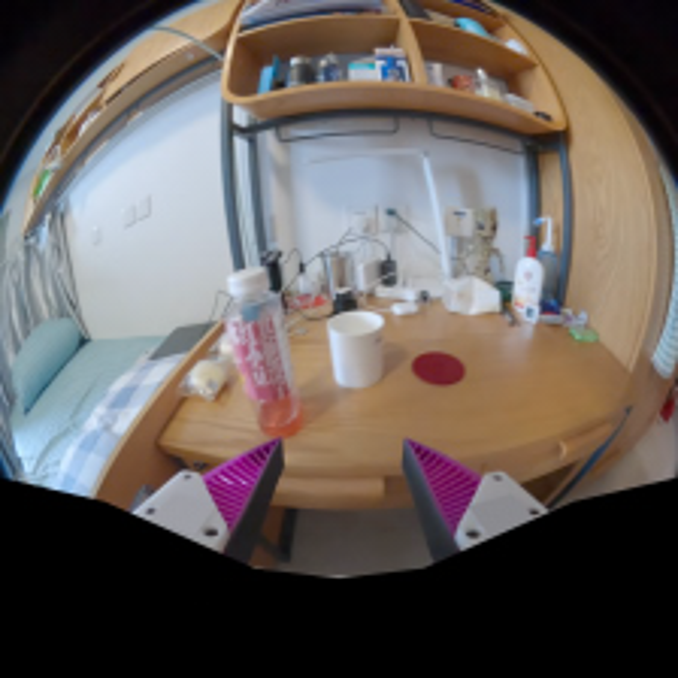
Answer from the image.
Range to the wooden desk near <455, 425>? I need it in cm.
28.4 centimeters
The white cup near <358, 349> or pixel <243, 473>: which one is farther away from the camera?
the white cup near <358, 349>
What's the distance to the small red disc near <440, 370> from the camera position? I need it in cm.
38.2 centimeters
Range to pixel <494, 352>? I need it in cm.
41.0 centimeters
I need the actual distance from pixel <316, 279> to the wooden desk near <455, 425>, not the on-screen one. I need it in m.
0.531 meters
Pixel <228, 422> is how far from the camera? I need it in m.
0.316 meters
